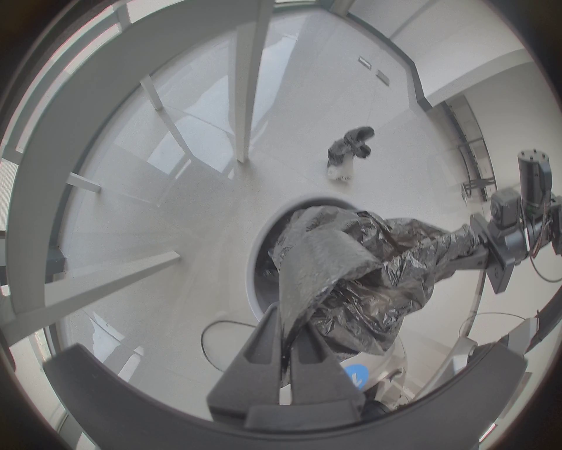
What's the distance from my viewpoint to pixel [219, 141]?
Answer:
39.3 centimeters
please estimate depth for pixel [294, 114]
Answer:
45.9 centimeters
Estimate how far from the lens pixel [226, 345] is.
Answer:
37.3 centimeters
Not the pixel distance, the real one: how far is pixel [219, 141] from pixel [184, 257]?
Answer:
34.4 centimeters
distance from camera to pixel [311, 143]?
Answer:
47.1 centimeters
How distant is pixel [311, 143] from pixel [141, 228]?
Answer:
58.7 centimeters
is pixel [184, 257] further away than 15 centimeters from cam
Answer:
yes
